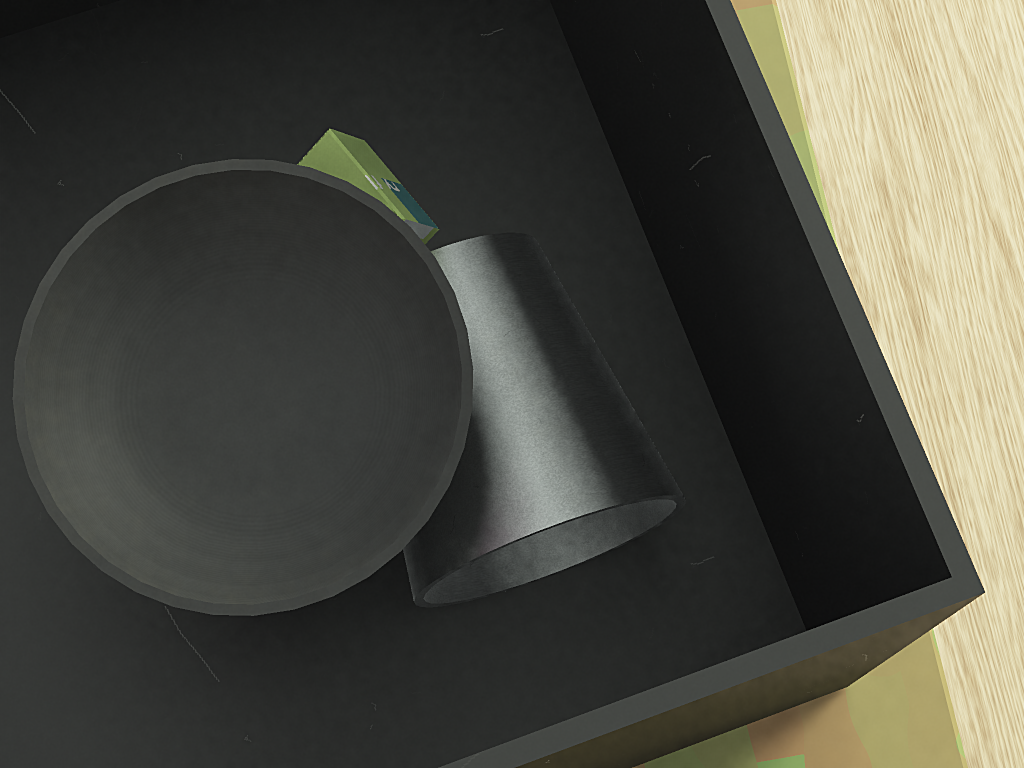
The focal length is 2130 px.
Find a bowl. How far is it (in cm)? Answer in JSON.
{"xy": [243, 387], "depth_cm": 59.7}
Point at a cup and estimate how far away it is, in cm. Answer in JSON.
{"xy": [533, 438], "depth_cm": 59.1}
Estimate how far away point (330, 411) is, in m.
0.60
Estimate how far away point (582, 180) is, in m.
0.70
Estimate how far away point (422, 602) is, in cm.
62.3
